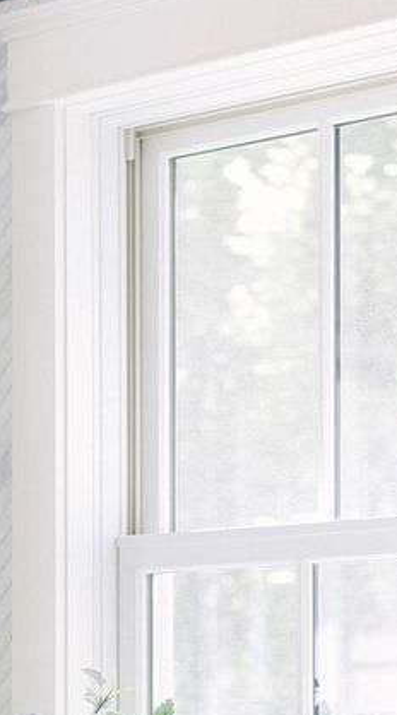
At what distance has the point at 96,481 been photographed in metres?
3.16

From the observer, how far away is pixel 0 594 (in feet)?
10.5

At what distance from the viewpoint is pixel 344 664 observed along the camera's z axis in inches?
113

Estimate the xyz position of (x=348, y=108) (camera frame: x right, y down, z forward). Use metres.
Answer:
(0.21, -0.34, 2.98)

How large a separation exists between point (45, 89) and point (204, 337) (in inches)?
17.2

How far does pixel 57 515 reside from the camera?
3107 millimetres

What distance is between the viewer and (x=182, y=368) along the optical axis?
124 inches

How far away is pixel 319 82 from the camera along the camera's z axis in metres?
2.99

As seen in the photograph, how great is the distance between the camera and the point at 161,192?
10.5ft

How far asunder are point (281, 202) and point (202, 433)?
35 centimetres

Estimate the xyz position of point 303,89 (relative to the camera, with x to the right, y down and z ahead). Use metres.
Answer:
(0.15, -0.37, 3.02)

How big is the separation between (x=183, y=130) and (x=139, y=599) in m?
0.69

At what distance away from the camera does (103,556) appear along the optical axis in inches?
124

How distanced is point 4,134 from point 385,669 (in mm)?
1037

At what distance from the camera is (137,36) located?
3079 millimetres

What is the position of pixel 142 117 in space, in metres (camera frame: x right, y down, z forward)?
(-0.08, -0.35, 3.19)

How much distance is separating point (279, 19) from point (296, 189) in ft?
0.83

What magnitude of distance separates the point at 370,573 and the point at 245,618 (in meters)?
0.23
